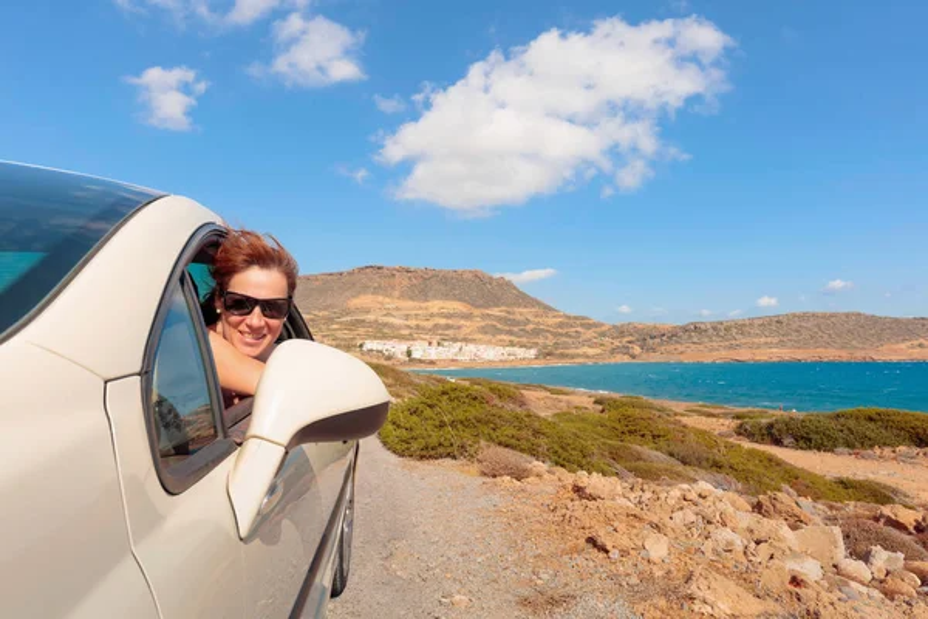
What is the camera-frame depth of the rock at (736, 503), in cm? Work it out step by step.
Edge pixels: (726, 491), (748, 512)
Physical size parallel to the image plane ~ 34.1 cm
Size in the image = sqrt((748 - 726)**2 + (512 - 491)**2) = 30 px
Focal length ~ 590 px
Depth = focal length * physical size / size in the image = 590 * 34.1 / 30 = 670.6 cm
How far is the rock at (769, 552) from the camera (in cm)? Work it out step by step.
Edge pixels: (754, 554), (787, 548)
Physical size parallel to the image plane ~ 25.9 cm
Size in the image = sqrt((787 - 754)**2 + (554 - 548)**2) = 34 px
Depth = focal length * physical size / size in the image = 590 * 25.9 / 34 = 449.4 cm
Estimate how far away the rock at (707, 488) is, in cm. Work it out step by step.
Edge pixels: (695, 483), (719, 495)
Physical size parallel to the image plane ~ 29.1 cm
Size in the image = sqrt((719 - 695)**2 + (495 - 483)**2) = 27 px
Depth = focal length * physical size / size in the image = 590 * 29.1 / 27 = 635.9 cm
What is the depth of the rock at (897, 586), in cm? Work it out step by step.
Edge pixels: (878, 588), (915, 588)
Physical size parallel to the image plane ~ 26.6 cm
Size in the image = 915 - 878 = 37 px
Depth = focal length * physical size / size in the image = 590 * 26.6 / 37 = 424.2 cm
